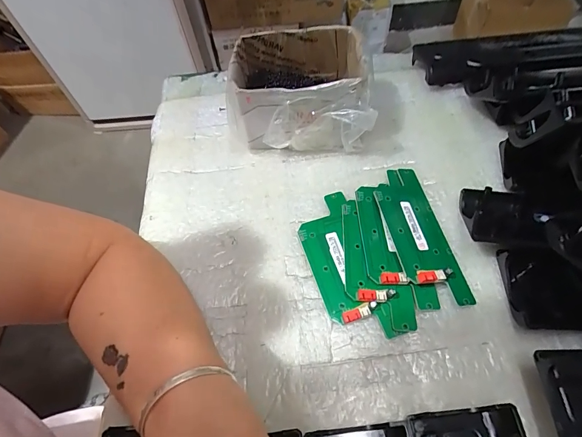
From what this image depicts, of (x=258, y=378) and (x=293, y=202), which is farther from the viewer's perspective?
(x=293, y=202)

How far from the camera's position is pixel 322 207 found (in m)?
0.343

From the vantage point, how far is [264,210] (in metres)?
0.345

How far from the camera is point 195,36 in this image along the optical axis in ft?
3.750

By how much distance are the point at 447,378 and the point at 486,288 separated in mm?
80

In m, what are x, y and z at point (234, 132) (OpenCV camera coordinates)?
(-0.057, -0.088, 0.370)

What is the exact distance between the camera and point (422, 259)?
0.298 m

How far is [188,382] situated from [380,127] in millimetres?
308

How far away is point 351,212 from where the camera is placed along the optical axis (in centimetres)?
32.9

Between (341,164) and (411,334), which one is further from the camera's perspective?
(341,164)

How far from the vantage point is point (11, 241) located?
0.216 metres

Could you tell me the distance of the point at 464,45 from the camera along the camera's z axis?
15.88 inches

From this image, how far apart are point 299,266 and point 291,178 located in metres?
0.097

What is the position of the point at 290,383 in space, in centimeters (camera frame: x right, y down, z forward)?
(0.0, 12.1, 26.6)

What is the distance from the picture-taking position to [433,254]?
0.997 ft

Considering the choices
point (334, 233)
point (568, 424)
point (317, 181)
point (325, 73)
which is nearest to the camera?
point (568, 424)

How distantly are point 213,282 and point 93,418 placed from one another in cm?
21.5

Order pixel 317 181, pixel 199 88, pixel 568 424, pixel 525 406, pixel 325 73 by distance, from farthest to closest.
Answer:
pixel 199 88
pixel 325 73
pixel 317 181
pixel 525 406
pixel 568 424

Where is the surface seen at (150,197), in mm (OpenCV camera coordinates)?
(-143, -21, 368)

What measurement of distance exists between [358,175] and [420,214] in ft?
0.231

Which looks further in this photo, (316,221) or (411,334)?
(316,221)

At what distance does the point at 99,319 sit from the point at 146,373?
56mm

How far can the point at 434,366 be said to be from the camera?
0.266 meters
